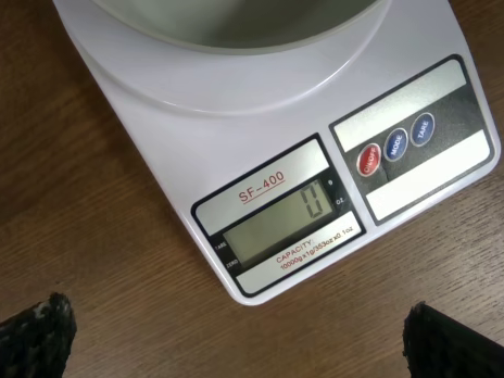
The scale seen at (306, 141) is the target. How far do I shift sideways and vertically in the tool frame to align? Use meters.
right by 0.028 m / up by 0.024 m
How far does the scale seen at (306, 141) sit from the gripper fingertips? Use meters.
about 0.092 m
